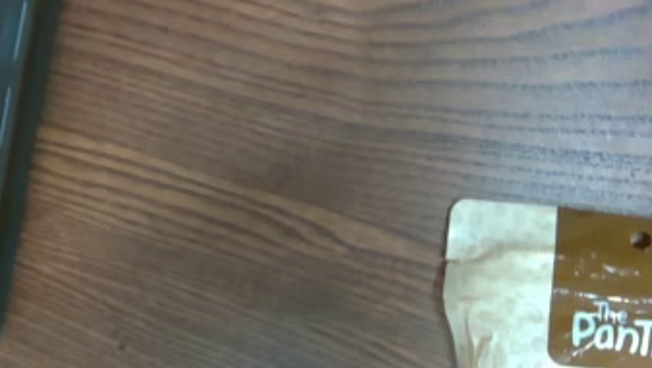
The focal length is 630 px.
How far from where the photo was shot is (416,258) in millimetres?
287

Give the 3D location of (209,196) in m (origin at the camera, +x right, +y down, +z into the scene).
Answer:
(-0.056, 0.006, 0.301)

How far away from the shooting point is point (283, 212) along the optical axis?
29.6cm

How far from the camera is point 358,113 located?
29.0cm

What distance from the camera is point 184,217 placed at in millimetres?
303

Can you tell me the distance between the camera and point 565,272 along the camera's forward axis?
0.851ft

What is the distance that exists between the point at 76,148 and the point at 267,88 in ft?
0.336

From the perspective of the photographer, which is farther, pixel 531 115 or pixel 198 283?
pixel 198 283

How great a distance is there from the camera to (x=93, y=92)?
30.9 cm

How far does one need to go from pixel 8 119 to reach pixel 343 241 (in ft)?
0.519

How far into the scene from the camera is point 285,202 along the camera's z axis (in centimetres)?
29.6

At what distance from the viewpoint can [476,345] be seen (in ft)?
0.889

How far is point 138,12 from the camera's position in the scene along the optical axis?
1.000ft

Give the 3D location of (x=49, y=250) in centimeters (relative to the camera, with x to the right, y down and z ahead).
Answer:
(-14.2, 3.4, 31.5)

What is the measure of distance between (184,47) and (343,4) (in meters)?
0.077

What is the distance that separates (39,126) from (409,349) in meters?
0.213

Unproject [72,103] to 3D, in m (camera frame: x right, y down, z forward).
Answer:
(-0.126, -0.040, 0.311)

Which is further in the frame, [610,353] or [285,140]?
[285,140]

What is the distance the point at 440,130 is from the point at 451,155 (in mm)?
12

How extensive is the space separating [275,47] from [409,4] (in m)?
0.062

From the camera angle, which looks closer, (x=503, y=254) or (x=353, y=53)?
(x=503, y=254)

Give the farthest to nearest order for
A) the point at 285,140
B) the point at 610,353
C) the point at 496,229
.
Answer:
the point at 285,140 → the point at 496,229 → the point at 610,353

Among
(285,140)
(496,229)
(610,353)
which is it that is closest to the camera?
(610,353)
